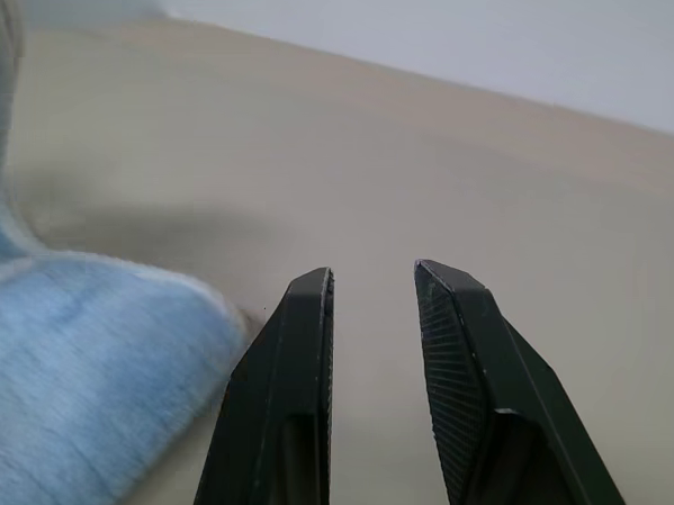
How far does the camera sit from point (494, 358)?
6.5 cm

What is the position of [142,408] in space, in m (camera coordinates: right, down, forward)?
(-0.064, 0.051, 0.144)

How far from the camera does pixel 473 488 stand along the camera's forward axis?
0.07 meters

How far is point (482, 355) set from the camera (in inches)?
2.55

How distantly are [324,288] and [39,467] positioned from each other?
11.3 cm

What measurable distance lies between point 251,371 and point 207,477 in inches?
0.61

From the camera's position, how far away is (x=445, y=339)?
0.249 feet

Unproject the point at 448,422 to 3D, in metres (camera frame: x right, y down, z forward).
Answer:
(0.018, 0.028, 0.073)

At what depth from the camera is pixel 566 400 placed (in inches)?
2.42

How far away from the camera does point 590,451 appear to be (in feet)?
0.19

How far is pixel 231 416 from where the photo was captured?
0.06 m

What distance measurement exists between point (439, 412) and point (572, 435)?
0.02 metres

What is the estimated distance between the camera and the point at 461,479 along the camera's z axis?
0.217 ft

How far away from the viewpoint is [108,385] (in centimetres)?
14.4

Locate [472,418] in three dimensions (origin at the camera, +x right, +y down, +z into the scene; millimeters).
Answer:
(19, 24, 64)
